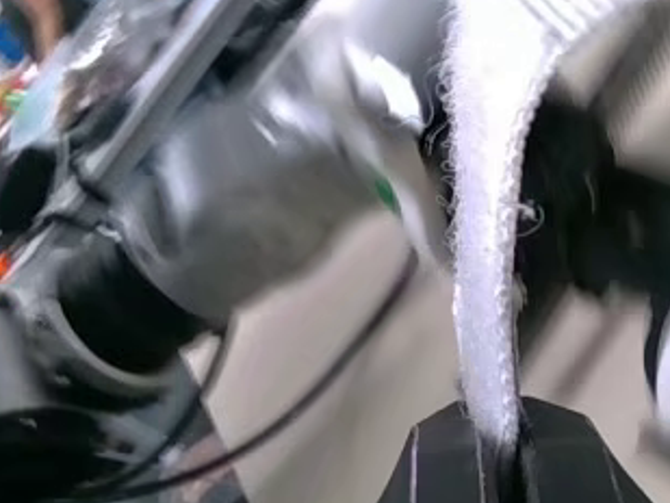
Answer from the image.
far object the spot at pixel 256,222 vs the spot at pixel 256,501: the spot at pixel 256,501
distance camera to the spot at pixel 306,488: 0.332 metres
estimated depth of the spot at pixel 226,287: 0.304 metres
the spot at pixel 287,254 distance from viewpoint: 0.297 metres
camera depth of the spot at pixel 9,367: 0.330 metres
